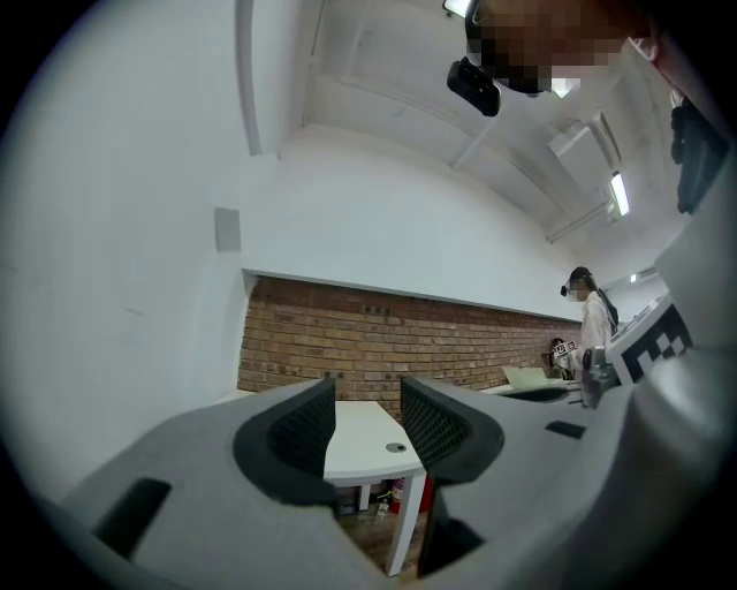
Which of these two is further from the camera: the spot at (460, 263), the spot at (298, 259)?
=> the spot at (460, 263)
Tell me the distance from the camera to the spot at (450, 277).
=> 3.8 feet
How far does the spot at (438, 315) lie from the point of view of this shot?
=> 4.0 feet
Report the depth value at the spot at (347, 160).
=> 4.2 feet
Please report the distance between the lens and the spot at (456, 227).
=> 4.4 feet
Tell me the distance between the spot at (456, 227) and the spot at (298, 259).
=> 4.2 feet
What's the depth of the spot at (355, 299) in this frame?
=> 3.6 feet
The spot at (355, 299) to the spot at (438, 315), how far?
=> 2.0 feet
